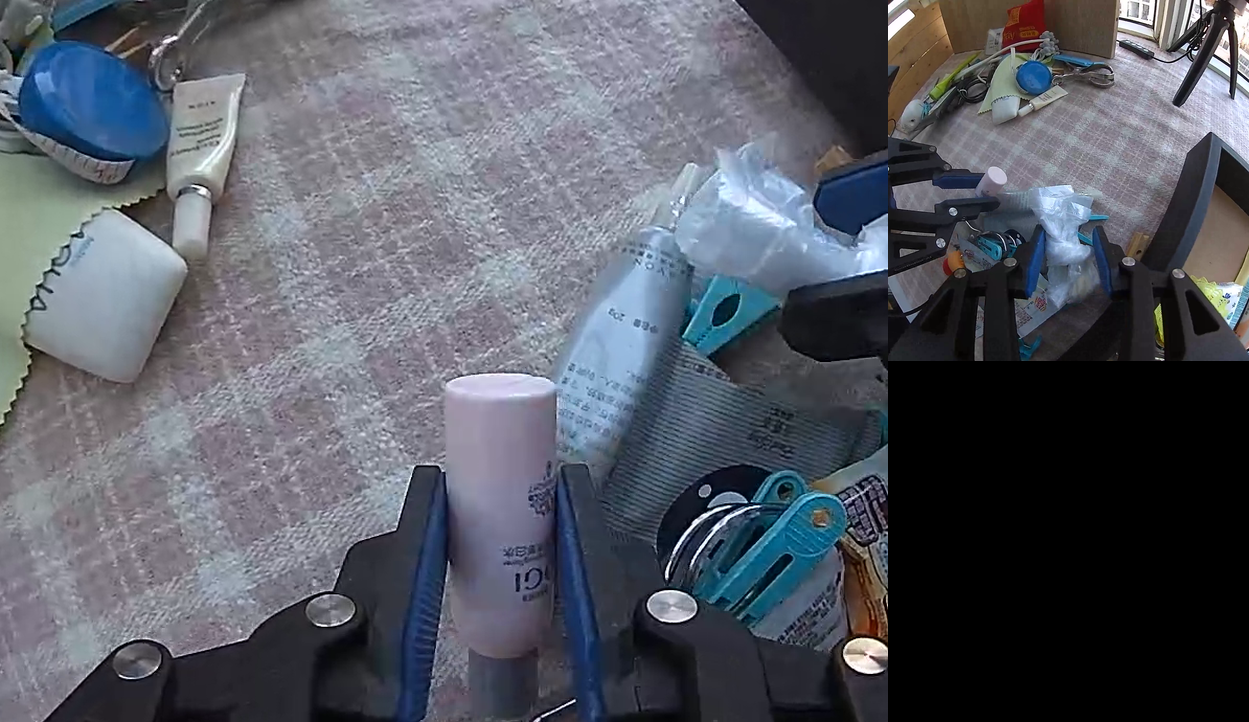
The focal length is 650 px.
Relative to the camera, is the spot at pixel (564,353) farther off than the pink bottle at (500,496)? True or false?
True
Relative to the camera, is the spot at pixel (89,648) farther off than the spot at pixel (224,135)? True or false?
False
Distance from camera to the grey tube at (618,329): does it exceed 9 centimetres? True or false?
True
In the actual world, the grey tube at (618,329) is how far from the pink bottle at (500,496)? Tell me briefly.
I get 6.1 centimetres.
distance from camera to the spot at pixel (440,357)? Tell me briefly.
Roughly 15.8 centimetres from the viewpoint.
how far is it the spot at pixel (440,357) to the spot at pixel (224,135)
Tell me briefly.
Around 9.1 centimetres, point to point.
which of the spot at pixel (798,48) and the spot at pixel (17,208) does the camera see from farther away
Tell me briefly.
It's the spot at pixel (798,48).
